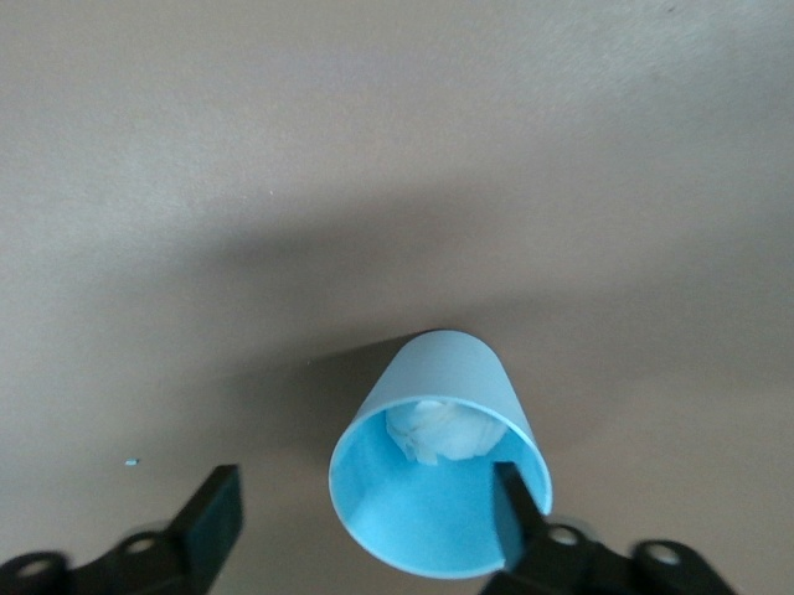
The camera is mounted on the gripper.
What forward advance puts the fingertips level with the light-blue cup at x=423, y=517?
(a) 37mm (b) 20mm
b
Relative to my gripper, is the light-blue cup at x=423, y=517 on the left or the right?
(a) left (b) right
b
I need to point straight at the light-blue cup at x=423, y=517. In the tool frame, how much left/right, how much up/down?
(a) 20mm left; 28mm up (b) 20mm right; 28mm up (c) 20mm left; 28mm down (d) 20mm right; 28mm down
d
